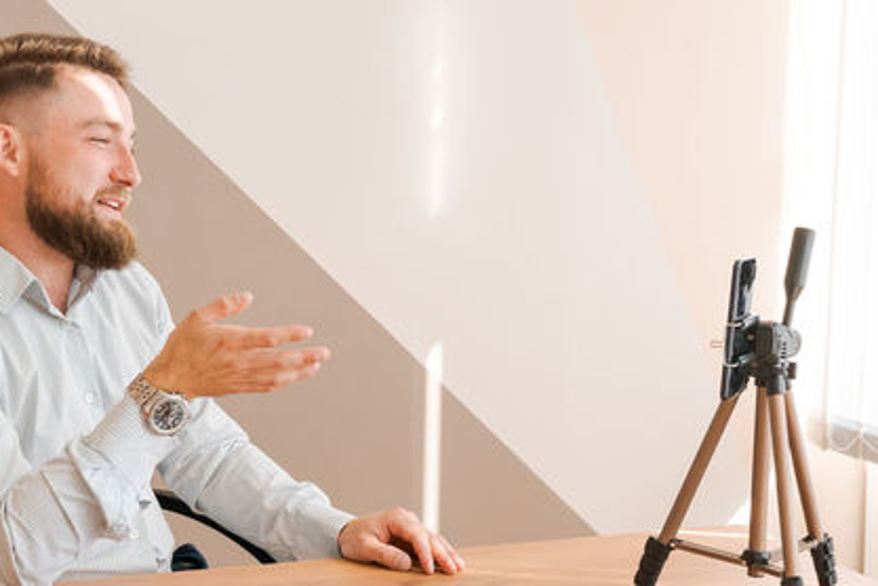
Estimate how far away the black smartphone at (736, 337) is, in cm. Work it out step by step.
Edges: (748, 258), (733, 397)
True span parallel to the image plane ~ 16.1 cm
Span in pixels = sqrt((748 - 733)**2 + (397 - 258)**2) = 140 px
Focal length ~ 1350 px
Distance from the camera = focal length * true span / span in pixels = 1350 * 16.1 / 140 = 155.3 cm
